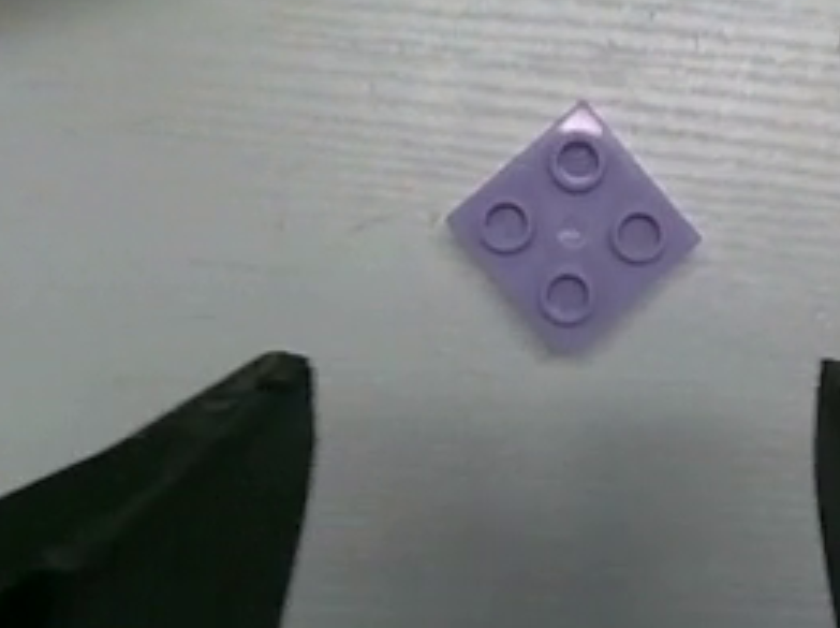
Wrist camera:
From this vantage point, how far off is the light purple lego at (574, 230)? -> The picture puts the light purple lego at (574, 230) at a depth of 0.235 m.
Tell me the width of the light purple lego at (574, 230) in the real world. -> The light purple lego at (574, 230) has a width of 0.034 m.
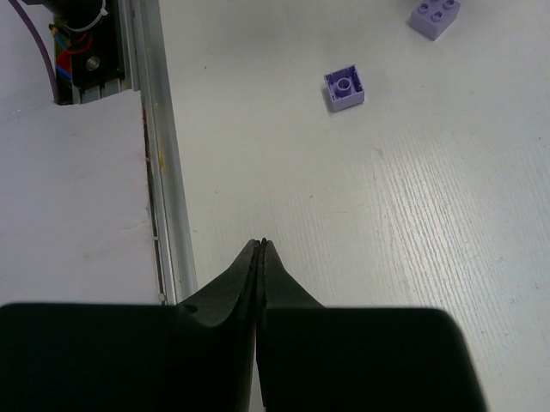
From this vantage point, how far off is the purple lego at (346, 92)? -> The picture puts the purple lego at (346, 92) at a depth of 0.327 m.
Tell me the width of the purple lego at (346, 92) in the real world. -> The purple lego at (346, 92) has a width of 0.033 m.
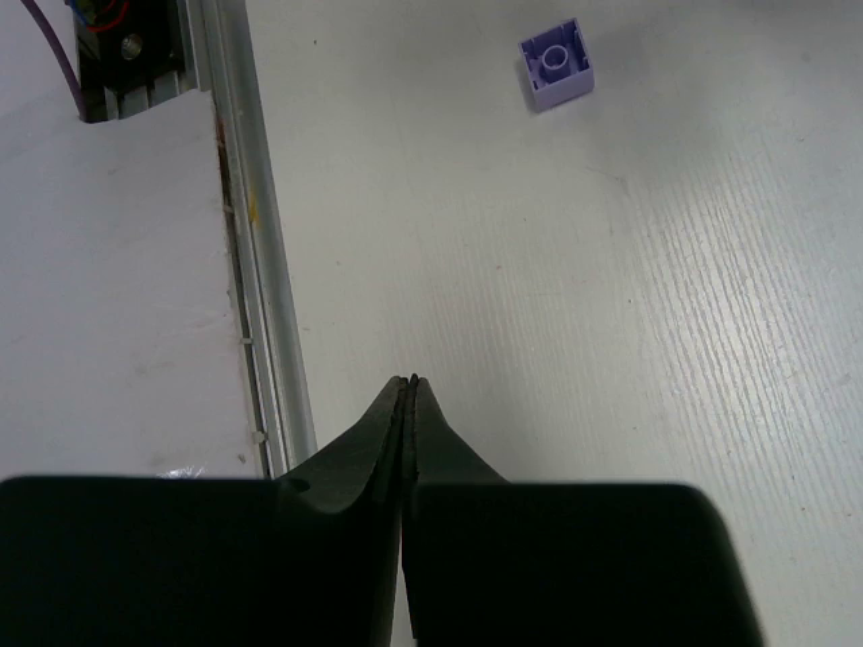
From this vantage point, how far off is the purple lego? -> The picture puts the purple lego at a depth of 0.280 m.
